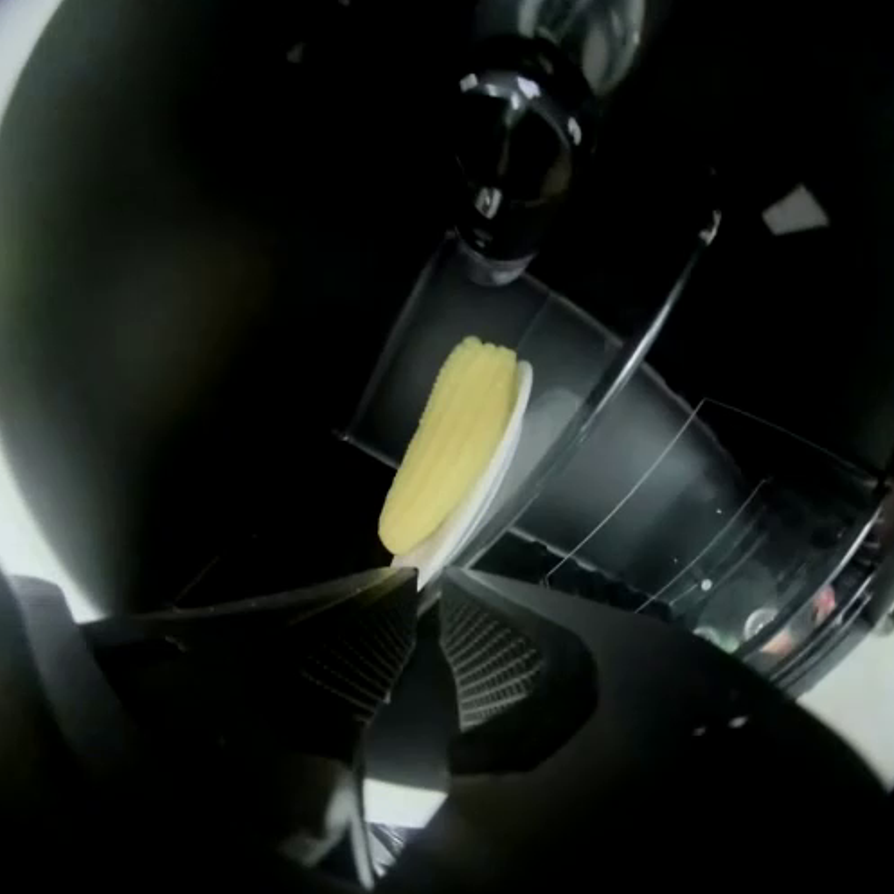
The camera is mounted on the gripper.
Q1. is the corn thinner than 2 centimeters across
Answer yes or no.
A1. no

